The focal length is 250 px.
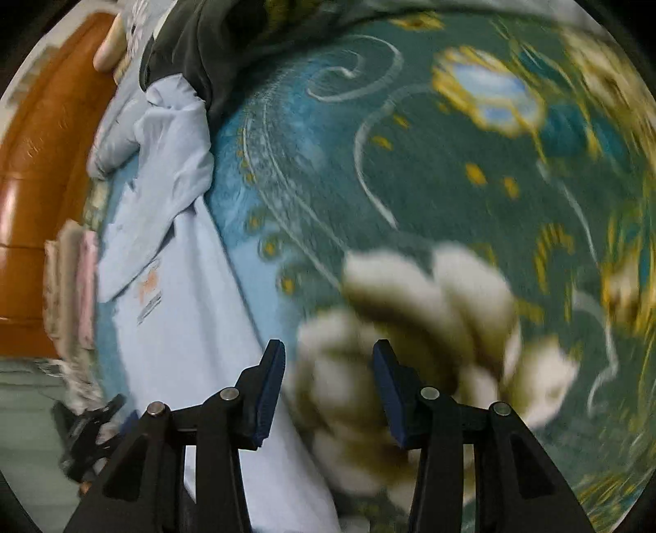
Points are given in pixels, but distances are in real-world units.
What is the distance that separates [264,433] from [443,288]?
10.3 cm

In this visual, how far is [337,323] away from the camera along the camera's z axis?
0.459 ft

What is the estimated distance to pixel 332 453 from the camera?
129 millimetres

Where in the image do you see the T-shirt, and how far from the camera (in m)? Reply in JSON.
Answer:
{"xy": [181, 312], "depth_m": 0.222}

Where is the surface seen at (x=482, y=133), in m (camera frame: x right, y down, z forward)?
(0.097, -0.091, 0.114)

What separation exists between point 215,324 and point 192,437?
0.479 ft

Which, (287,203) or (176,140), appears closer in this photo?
(287,203)

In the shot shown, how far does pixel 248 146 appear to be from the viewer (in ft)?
0.67

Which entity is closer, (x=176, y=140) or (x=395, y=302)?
(x=395, y=302)

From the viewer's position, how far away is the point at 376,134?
5.80 inches

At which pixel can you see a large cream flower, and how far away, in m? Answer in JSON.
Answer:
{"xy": [414, 340], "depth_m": 0.121}

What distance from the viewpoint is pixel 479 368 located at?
0.339 ft

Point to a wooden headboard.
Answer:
(33, 164)

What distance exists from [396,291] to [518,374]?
0.08 m

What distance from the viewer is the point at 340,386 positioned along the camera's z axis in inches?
5.30

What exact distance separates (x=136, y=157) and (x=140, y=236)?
0.26 metres

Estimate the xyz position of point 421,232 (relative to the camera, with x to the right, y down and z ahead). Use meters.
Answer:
(0.053, -0.027, 0.130)

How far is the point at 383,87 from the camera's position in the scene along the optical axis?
146mm

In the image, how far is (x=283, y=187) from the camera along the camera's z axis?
179 millimetres
